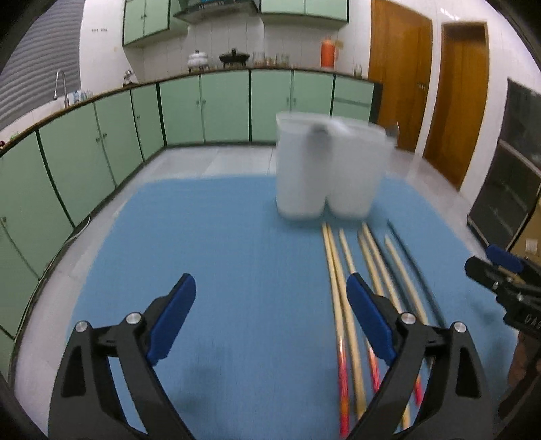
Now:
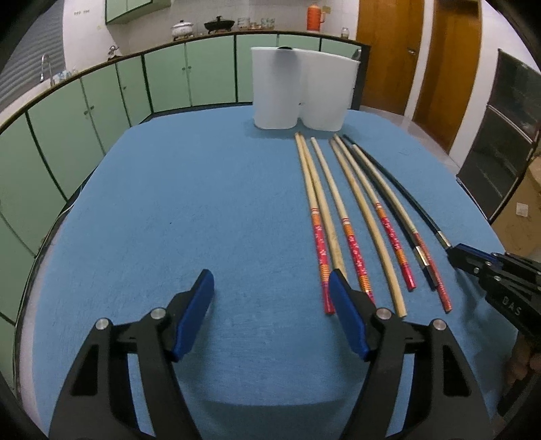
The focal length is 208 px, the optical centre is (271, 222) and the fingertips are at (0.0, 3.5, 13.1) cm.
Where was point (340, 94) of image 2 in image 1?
[369, 178]
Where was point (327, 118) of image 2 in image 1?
[355, 204]
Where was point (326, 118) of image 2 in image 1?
[354, 204]
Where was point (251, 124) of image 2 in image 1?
[273, 206]
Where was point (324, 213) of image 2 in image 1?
[351, 340]
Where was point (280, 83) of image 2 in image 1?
[309, 169]
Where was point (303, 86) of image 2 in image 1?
[332, 172]
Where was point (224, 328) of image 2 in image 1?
out of view
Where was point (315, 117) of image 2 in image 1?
[343, 201]
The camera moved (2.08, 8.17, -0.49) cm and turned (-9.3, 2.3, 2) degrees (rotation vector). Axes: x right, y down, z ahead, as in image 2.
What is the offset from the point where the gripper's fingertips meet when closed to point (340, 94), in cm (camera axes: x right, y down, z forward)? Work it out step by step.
Same point in image 1: (369, 178)
Lens distortion: too large to triangulate
Estimated depth ≈ 24.5 cm
Right of the camera ≈ 9.9 cm
Down from the camera ≈ -18.3 cm
From the fingertips = (right, down, depth) − fingertips = (9.9, -18.3, 24.5) − (0.0, 3.5, 13.1) = (9.9, -21.8, 11.4) cm
Would the fingertips close on that exact spot? no
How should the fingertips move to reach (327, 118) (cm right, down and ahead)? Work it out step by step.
Same point in image 1: (355, 204)
Lens distortion: too large to triangulate
Estimated depth ≈ 27.8 cm
Right of the camera ≈ 8.4 cm
Down from the camera ≈ -15.6 cm
From the fingertips = (right, down, depth) − fingertips = (8.4, -15.6, 27.8) − (0.0, 3.5, 13.1) = (8.4, -19.1, 14.7) cm
Would the fingertips close on that exact spot? no
